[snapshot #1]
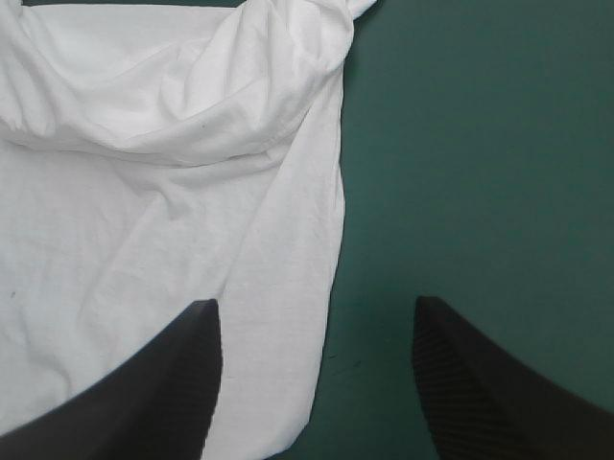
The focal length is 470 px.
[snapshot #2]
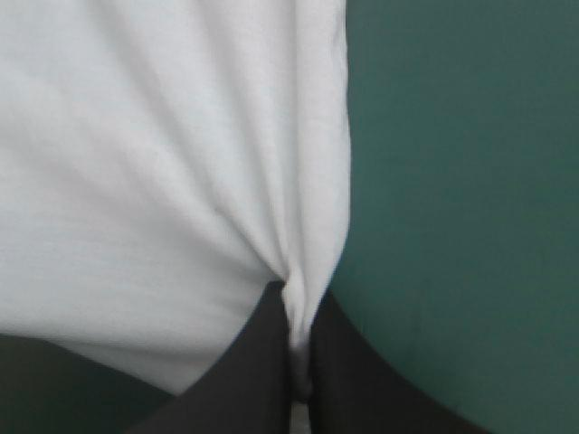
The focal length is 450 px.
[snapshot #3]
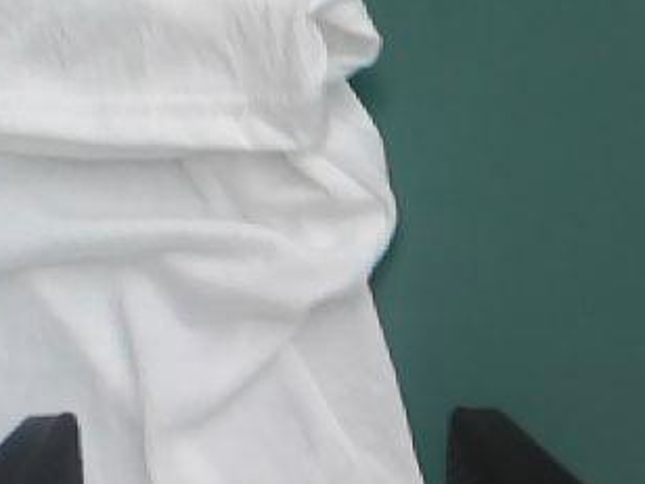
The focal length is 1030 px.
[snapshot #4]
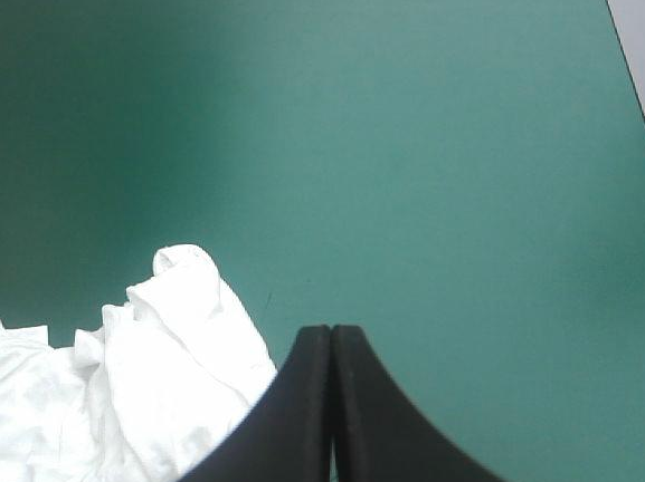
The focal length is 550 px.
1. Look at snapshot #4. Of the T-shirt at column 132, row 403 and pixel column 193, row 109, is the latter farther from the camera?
Yes
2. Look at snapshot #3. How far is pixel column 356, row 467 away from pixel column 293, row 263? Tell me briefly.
About 7.2 centimeters.
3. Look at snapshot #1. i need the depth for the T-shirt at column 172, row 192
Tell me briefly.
Looks like 38.5 centimeters.
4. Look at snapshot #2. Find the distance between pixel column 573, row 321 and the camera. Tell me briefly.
17.6 centimeters or so.
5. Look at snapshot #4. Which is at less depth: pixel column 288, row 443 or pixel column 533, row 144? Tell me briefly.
That's pixel column 288, row 443.
